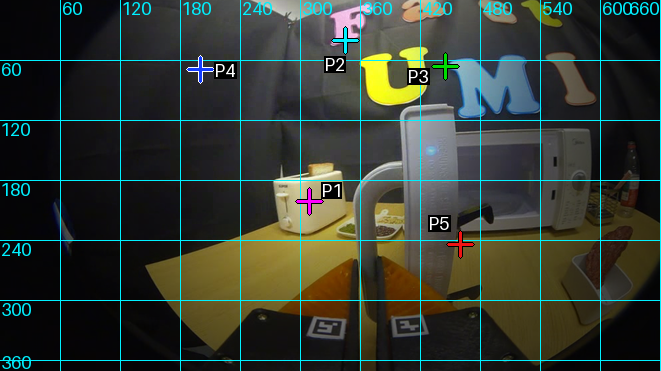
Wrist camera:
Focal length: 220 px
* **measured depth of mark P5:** 33.1cm
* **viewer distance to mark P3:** 61.1cm
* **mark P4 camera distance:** 60.8cm
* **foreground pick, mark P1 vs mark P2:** Mark P1
